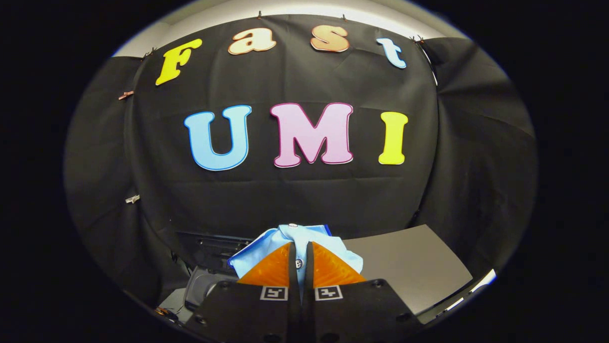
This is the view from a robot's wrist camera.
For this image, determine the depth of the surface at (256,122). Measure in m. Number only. 0.788
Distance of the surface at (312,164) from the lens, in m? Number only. 0.909
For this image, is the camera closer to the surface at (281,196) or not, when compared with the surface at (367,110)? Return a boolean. false
